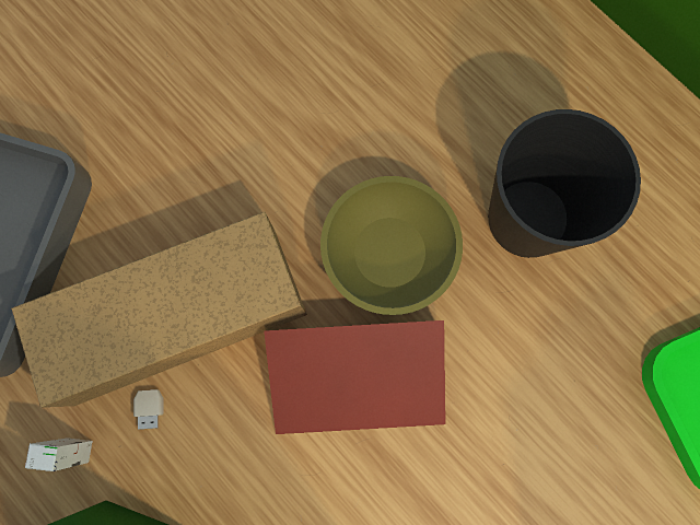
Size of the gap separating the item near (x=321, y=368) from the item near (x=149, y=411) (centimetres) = 8.0
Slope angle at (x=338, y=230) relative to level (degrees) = 57
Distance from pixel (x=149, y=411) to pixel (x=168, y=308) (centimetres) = 8.5
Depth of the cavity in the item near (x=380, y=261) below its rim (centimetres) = 2.8
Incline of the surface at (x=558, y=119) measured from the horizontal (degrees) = 82
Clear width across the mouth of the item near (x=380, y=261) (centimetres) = 9.1
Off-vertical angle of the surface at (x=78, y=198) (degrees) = 0
